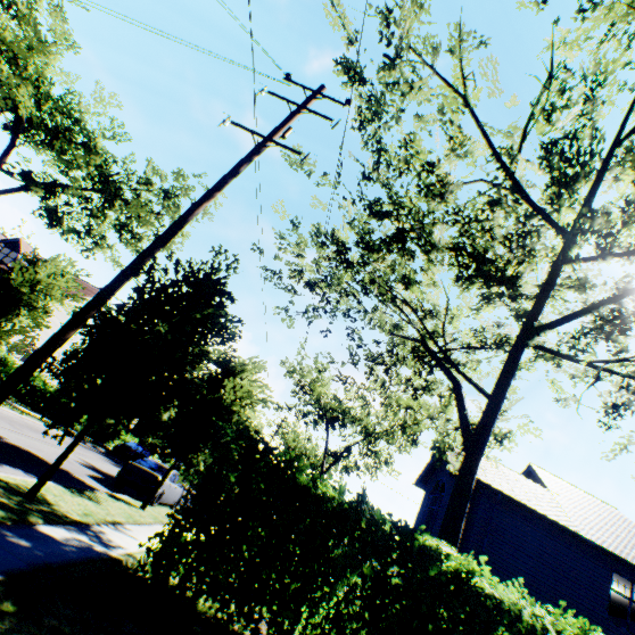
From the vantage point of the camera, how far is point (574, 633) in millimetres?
6378

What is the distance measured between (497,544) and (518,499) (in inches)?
89.2

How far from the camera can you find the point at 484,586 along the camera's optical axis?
21.7 ft

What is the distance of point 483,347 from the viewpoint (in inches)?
482

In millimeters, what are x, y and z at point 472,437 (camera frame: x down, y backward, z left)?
(3178, -9356, -4115)

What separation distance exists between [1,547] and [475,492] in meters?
17.8

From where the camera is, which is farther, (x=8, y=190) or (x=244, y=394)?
(x=8, y=190)

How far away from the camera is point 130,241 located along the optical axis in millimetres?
23041

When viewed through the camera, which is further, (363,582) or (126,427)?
(126,427)

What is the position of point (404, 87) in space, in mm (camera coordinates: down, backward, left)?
(-5515, -8857, -2114)

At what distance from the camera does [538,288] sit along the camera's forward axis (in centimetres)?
935

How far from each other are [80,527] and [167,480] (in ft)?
30.4

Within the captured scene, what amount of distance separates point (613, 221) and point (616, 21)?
163 inches

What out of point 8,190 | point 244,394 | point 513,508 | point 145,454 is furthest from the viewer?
point 145,454

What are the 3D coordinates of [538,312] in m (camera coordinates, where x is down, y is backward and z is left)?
(-0.12, -9.00, -5.60)

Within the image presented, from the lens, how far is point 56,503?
8.09m

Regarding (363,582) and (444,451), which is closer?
(363,582)

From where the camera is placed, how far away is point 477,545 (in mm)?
15413

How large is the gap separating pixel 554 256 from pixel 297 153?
23.3 ft

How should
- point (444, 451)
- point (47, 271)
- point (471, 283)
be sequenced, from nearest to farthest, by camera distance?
point (471, 283)
point (444, 451)
point (47, 271)

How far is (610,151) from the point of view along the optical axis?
24.4 feet

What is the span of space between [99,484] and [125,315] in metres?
9.41

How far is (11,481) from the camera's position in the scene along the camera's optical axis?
777 cm
